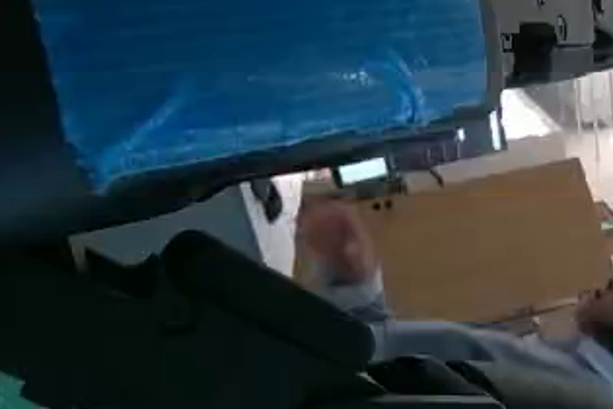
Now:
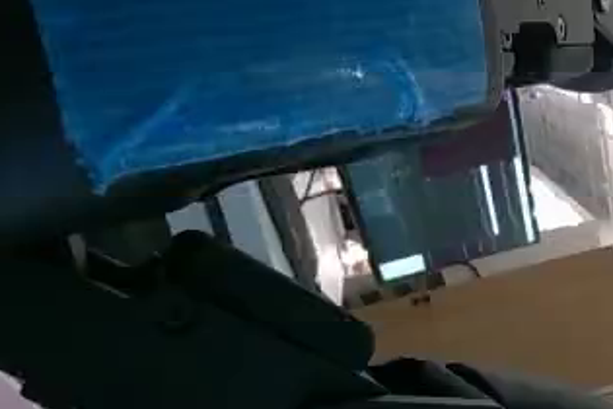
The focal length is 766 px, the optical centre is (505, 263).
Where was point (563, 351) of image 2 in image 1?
[524, 262]
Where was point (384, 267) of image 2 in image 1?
[344, 170]
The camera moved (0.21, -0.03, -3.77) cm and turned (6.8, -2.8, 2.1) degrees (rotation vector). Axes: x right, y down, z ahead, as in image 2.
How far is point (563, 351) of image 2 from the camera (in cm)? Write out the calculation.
In image 1: (524, 262)
Lens distortion: small
Corrected for the turn = (524, 262) rotated by (-6.8, 2.8, -2.1) degrees = (563, 352)
Parallax in y = 352 - 351 = 1 px, too small to triangulate
Estimated depth: about 445.7 cm
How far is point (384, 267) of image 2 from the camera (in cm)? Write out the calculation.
In image 1: (344, 170)
Lens distortion: small
Corrected for the turn = (344, 170) rotated by (-6.8, 2.8, -2.1) degrees = (382, 267)
Parallax in x = 382 - 384 = -2 px, too small to triangulate
Estimated depth: about 160.6 cm
